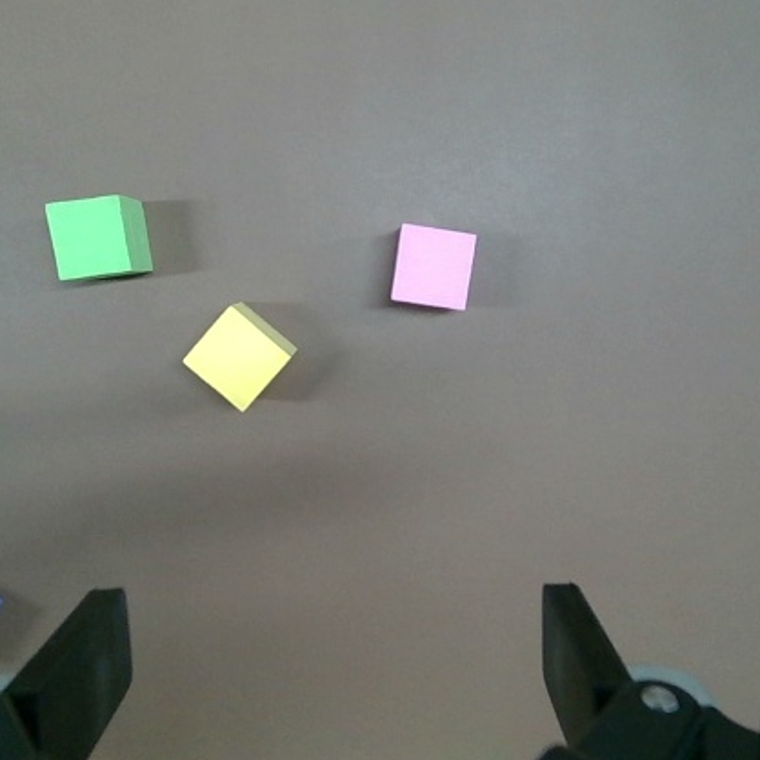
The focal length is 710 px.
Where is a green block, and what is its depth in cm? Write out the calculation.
Position in the image: (99, 235)
Edge pixels: (53, 243), (147, 231)
Apparent size = √((147 − 53)² + (243 − 231)²) = 95 px
Physical size ≈ 7.3 cm
Distance = focal length × physical size / apparent size = 710 × 7.3 / 95 = 54.6 cm
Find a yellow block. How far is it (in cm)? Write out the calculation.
Position in the image: (240, 353)
Edge pixels: (213, 387), (266, 324)
Apparent size = √((266 − 213)² + (387 − 324)²) = 82 px
Physical size ≈ 6.5 cm
Distance = focal length × physical size / apparent size = 710 × 6.5 / 82 = 56.3 cm
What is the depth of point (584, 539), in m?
0.64
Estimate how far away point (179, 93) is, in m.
0.59
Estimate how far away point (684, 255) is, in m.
0.61
